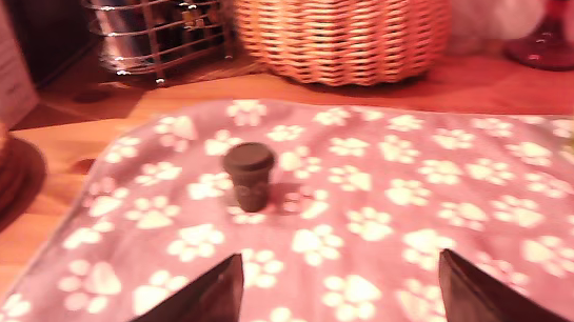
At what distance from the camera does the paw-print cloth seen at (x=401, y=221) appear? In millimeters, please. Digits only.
321
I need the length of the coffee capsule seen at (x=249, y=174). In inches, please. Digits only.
1.8
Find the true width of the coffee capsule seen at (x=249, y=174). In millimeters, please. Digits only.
27
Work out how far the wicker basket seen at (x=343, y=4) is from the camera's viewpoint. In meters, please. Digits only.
0.417
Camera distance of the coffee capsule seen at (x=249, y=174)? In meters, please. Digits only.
0.302
